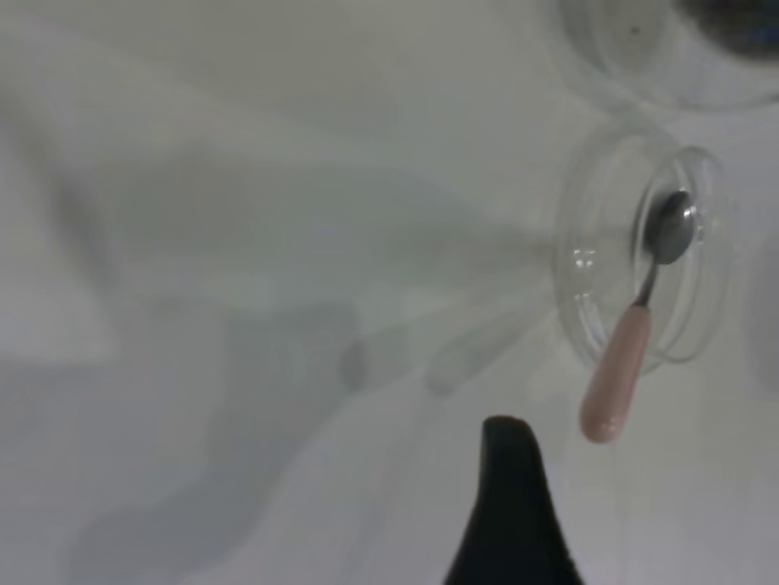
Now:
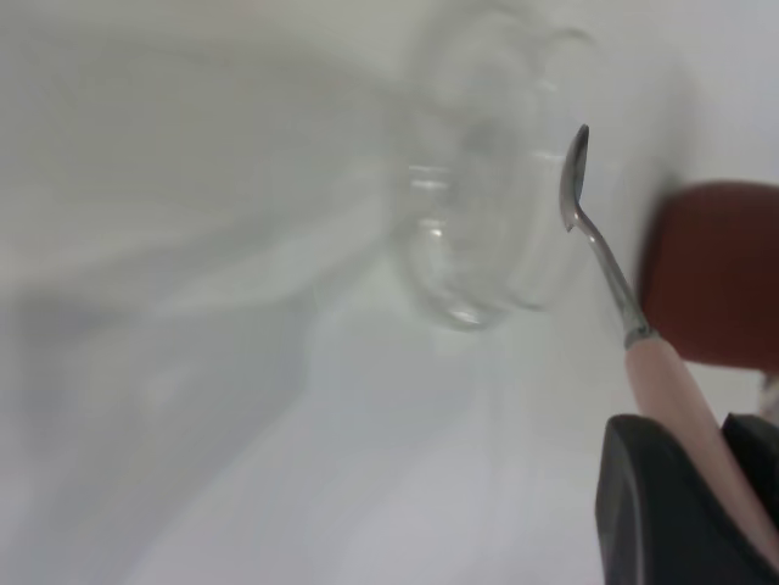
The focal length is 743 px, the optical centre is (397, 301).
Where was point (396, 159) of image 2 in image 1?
[559, 246]
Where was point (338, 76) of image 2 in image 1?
[519, 192]
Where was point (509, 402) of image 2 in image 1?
[660, 442]
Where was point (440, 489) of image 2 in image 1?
[599, 508]
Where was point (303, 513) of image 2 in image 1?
hidden
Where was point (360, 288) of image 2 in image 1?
[534, 340]
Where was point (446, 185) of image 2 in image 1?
[598, 263]
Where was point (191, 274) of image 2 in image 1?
[425, 327]
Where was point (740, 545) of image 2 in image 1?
on the gripper
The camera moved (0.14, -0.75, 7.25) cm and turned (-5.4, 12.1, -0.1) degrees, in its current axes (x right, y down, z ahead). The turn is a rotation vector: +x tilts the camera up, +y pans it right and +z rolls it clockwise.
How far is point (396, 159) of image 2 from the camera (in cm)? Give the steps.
Match in image 1: (559, 246)
Lens distortion: small
Corrected for the turn = (559, 246) rotated by (5.4, -12.1, 0.1) degrees = (401, 177)
Shift in y = 177 − 159 = 18 px
Pixels from centre = 177 − 301 = -124 px
Depth = (focal length × move down − pixels from centre × move ahead) / shift = (743 × (-0.75) − (-124) × 7.25) / 18 = (-557.25 − (-899)) / 18 = 341.75 / 18 = 19.0 cm
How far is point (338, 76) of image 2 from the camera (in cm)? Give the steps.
Match in image 1: (519, 192)
Lens distortion: small
Corrected for the turn = (519, 192) rotated by (5.4, -12.1, 0.1) degrees = (362, 121)
Shift in y = 121 − 76 = 45 px
Pixels from centre = 121 − 301 = -180 px
Depth = (focal length × move down − pixels from centre × move ahead) / shift = (743 × (-0.75) − (-180) × 7.25) / 45 = (-557.25 − (-1305)) / 45 = 747.75 / 45 = 16.6 cm
